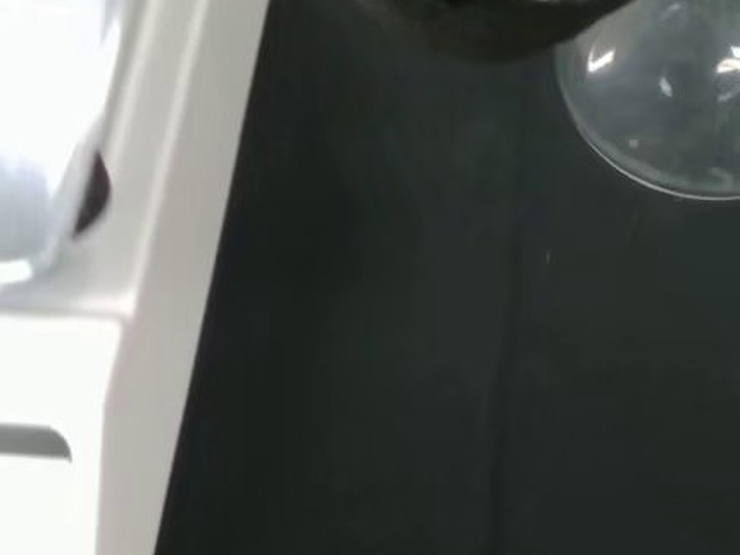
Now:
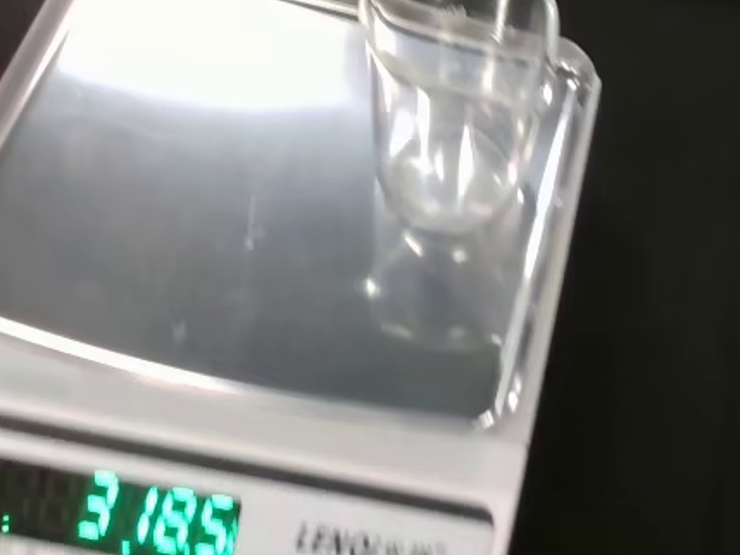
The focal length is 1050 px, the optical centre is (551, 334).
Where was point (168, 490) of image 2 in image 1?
out of view
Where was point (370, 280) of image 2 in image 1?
out of view
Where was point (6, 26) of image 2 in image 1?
out of view
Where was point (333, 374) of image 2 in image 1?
out of view
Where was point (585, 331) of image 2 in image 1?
[292, 178]
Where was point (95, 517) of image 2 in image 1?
out of view
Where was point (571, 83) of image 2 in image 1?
out of view
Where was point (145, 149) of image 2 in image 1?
out of view
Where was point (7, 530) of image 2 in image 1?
out of view
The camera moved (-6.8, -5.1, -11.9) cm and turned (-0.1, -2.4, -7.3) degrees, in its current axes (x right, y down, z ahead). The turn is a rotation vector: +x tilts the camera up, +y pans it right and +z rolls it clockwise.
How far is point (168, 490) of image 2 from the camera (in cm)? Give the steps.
Match in image 1: out of view, so can't triangulate
Depth ≈ 32.2 cm
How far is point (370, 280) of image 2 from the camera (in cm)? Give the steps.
Match in image 1: out of view, so can't triangulate
Depth ≈ 33.8 cm
